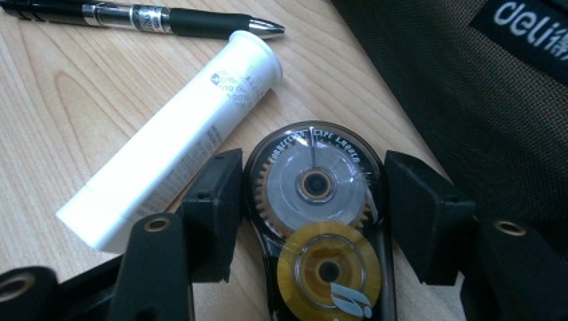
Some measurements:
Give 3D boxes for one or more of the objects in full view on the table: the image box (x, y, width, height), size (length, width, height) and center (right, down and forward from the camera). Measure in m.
1. white plastic tube: [56, 31, 227, 222]; [0.087, 0.021, 0.025]; [-0.035, -0.007, 0.105] m

